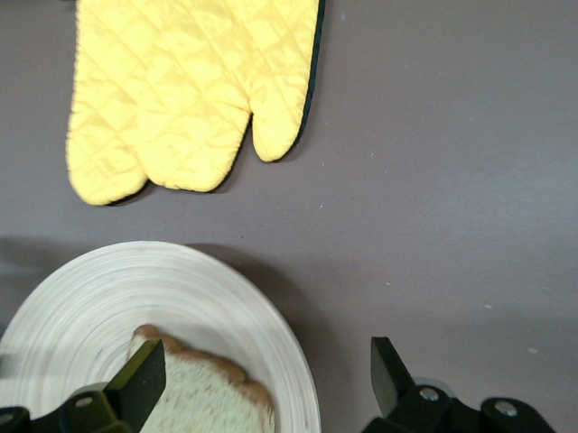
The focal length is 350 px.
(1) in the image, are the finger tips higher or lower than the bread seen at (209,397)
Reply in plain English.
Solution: The finger tips are higher in the image.
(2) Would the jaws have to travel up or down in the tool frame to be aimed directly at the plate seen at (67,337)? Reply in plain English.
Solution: To aim directly at the plate seen at (67,337), the end effector must shift, in its own frame, down.
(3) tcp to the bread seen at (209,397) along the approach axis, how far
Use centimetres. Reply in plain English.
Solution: The fingertips would draw level with the bread seen at (209,397) after a forward move of 10.6 centimetres.
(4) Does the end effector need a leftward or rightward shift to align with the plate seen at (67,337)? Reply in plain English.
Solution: To reach the plate seen at (67,337), the hand has to go left.
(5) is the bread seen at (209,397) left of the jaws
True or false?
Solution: true
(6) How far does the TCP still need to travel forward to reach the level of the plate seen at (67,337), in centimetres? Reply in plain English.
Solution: Along where the gripper points, the separation between its tips and the plate seen at (67,337) is 15.2 centimetres.
